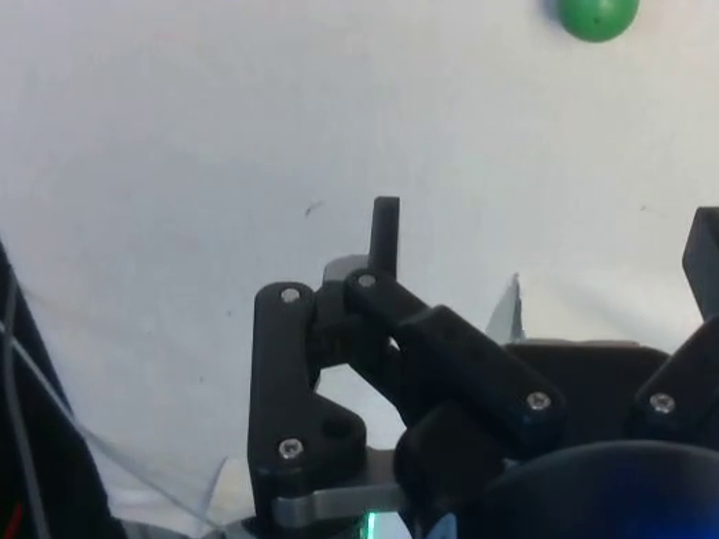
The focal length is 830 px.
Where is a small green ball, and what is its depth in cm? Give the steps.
Position in the image: (594, 15)
Opposite edges: (560, 15), (634, 15)
Size in pixels = 634 - 560 = 74 px
Actual size ≈ 3.8 cm
Distance = focal length · actual size / size in pixels = 830 · 3.8 / 74 = 42.6 cm
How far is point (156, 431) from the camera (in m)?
0.76
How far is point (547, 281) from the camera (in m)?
0.62
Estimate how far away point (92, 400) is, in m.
0.74
